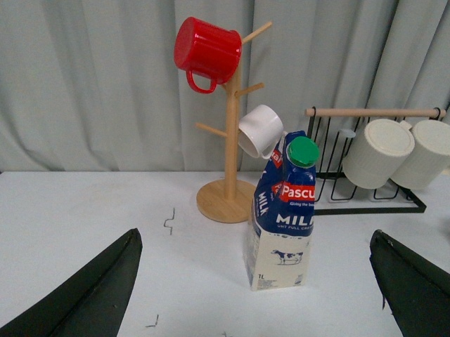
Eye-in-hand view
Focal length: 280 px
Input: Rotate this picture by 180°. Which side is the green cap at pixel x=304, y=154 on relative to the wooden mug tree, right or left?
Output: left
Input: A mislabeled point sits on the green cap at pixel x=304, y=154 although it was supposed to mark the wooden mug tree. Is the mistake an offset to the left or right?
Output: right
